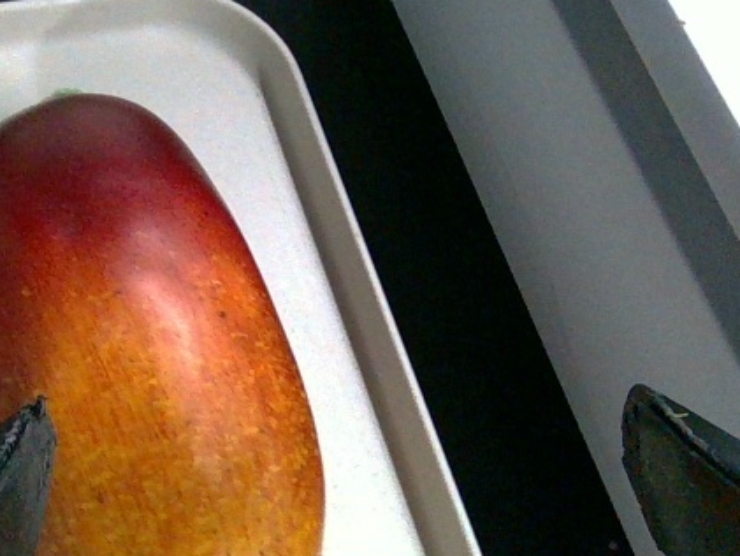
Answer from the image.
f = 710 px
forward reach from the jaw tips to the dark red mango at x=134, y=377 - 0.3 inches.
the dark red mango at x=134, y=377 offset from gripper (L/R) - 1.2 inches to the left.
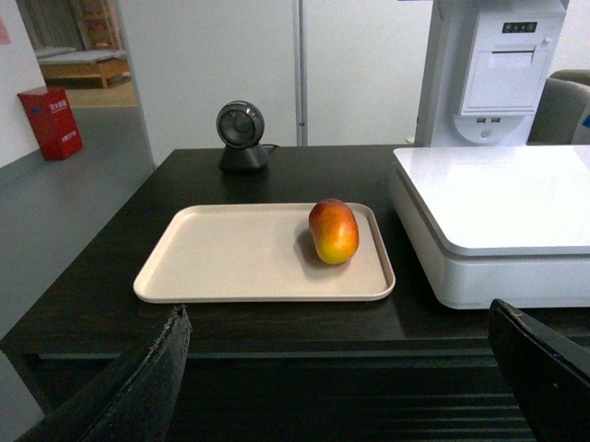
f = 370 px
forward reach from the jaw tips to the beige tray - 13.1 inches.
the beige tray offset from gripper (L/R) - 4.0 inches to the left.
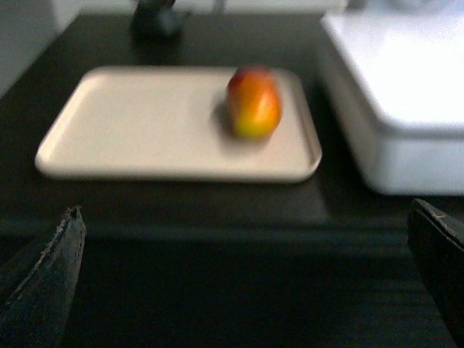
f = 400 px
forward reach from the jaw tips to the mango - 12.3 inches.
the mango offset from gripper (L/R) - 1.7 inches to the right.
